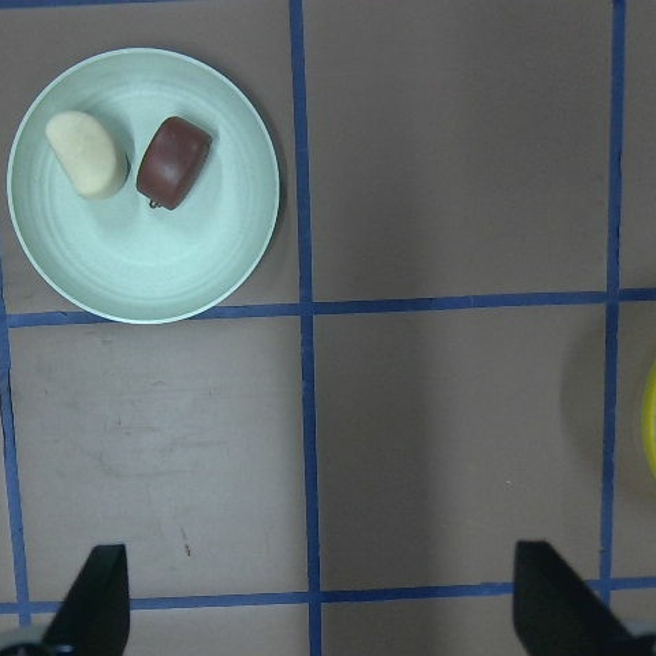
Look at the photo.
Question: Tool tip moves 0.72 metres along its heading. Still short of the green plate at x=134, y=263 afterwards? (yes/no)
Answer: no

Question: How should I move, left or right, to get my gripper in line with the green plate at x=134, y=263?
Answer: Going by the photo, left.

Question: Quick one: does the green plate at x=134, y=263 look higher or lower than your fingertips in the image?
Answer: The green plate at x=134, y=263 is higher in the image.

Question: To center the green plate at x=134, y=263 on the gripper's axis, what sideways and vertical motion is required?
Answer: Shift 0.117 metres to the left and 0.074 metres up.

